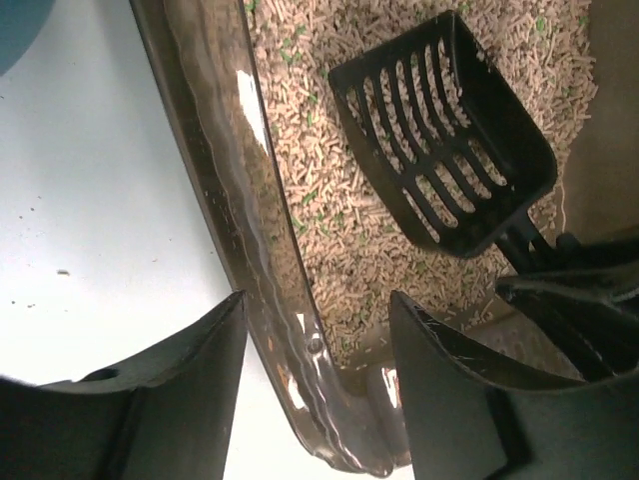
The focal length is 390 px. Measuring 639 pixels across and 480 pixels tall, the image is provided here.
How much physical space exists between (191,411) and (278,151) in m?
0.138

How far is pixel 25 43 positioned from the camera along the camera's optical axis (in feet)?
0.538

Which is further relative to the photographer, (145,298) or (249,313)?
(145,298)

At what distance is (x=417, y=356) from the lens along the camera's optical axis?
0.102 m

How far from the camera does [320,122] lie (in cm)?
20.2

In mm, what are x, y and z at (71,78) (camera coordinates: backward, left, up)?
(-174, 112, 75)

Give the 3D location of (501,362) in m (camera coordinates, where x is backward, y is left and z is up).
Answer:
(-0.082, -0.038, -0.025)

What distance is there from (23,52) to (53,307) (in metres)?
0.119

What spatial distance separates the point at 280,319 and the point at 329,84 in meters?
0.118

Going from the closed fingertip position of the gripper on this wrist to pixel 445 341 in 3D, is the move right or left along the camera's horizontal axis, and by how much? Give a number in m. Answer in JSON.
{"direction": "right", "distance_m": 0.032}

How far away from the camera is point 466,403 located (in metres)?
0.068

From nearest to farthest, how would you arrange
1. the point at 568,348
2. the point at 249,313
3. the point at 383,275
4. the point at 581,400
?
the point at 581,400
the point at 249,313
the point at 568,348
the point at 383,275

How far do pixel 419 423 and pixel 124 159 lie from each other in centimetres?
17.3

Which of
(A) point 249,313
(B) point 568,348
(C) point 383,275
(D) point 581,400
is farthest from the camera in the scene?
(C) point 383,275

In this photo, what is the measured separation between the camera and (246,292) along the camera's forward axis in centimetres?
15.6

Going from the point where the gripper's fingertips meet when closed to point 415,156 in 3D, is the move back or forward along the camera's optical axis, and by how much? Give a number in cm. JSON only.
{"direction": "forward", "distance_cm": 5.3}

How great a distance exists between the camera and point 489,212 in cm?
19.7

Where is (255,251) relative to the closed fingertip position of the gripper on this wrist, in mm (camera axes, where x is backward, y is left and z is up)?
(-3, 24, 15)

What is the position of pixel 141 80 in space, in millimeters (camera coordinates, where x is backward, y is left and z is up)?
(-180, 83, 77)

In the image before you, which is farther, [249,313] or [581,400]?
[249,313]

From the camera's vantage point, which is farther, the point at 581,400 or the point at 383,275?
the point at 383,275

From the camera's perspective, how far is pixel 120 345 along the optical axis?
8.37 inches

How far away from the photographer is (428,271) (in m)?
0.248

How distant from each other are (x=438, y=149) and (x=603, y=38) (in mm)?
143

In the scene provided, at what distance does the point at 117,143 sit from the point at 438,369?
176 mm

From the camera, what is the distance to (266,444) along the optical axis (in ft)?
0.828

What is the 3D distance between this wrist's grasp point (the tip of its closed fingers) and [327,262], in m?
0.073
